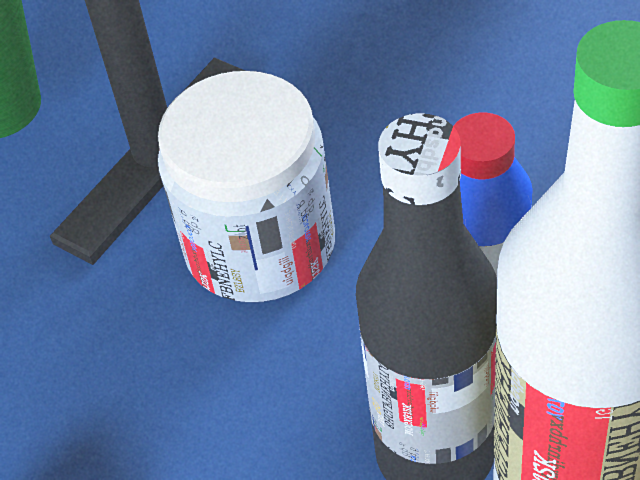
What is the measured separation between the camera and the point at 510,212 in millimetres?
649

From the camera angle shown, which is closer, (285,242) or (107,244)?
(285,242)

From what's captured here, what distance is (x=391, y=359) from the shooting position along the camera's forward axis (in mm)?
572

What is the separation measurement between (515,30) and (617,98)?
447 millimetres

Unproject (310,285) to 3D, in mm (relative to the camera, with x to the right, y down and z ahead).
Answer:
(-5, 25, 752)

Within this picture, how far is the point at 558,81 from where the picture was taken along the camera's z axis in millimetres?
826

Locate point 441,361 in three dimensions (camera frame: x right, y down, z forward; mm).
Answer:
(50, 50, 565)

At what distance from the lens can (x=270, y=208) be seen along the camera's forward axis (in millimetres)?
682

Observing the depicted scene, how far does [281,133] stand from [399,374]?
0.162m

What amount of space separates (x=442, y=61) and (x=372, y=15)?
0.062 meters

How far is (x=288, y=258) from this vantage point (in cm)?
71.8

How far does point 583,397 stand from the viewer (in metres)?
0.516

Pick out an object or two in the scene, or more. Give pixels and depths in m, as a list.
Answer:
- bottle [427,314]: 0.547 m

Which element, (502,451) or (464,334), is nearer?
(464,334)

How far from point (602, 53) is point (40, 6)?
1.853 feet

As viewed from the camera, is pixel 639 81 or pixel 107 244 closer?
pixel 639 81

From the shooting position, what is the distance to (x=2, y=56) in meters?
0.743

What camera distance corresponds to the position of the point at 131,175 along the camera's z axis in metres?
0.796
